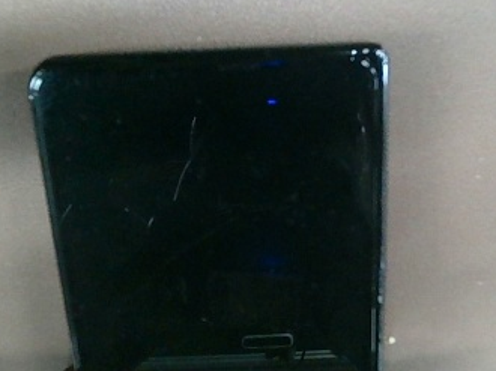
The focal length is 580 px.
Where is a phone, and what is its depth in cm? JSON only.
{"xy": [217, 176], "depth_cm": 11.6}
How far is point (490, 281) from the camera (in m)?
0.149
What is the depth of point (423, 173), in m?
0.138
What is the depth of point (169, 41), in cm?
12.4
